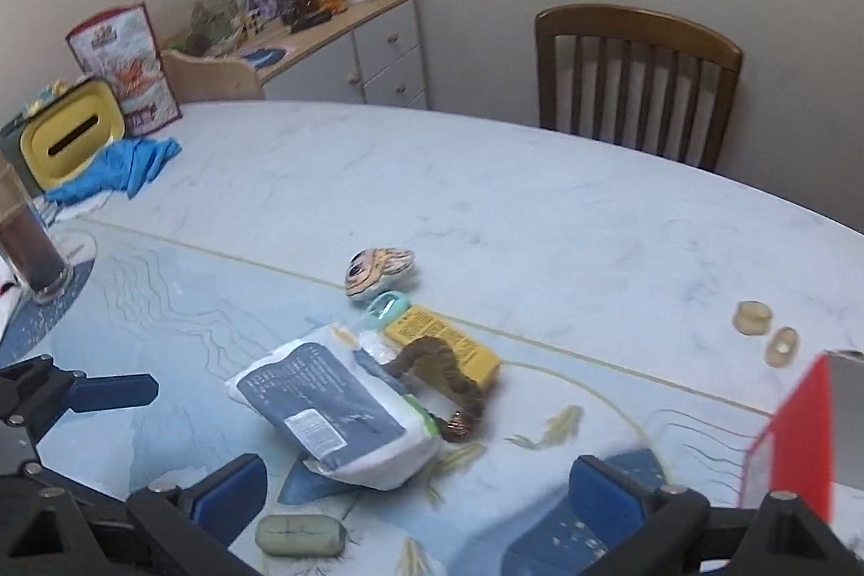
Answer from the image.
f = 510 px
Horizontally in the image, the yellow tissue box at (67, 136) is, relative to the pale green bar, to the left.
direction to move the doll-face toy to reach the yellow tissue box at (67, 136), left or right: left
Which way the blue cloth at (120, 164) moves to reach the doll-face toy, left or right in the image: right.
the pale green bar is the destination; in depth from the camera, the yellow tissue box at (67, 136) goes closer
